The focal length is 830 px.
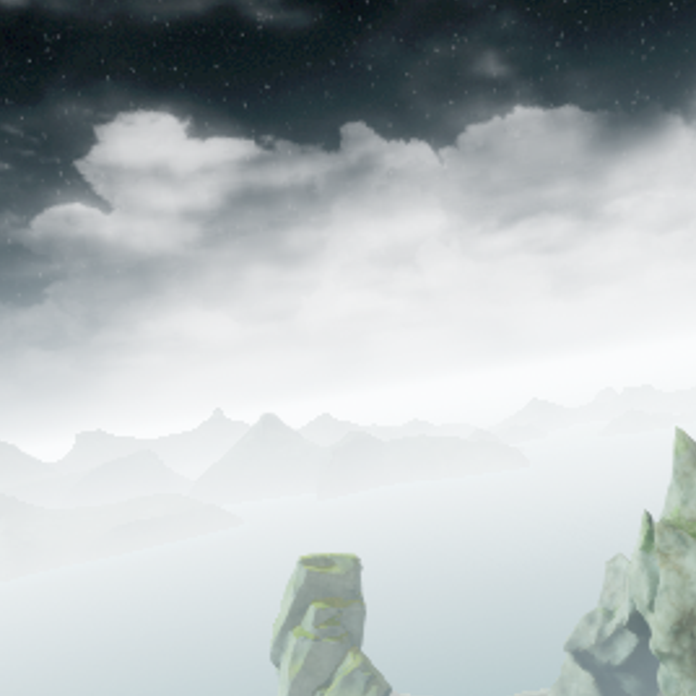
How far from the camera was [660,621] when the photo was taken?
63.4m

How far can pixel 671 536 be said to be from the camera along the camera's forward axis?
64244mm

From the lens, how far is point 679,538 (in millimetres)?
63894

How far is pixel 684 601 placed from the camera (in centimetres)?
6245
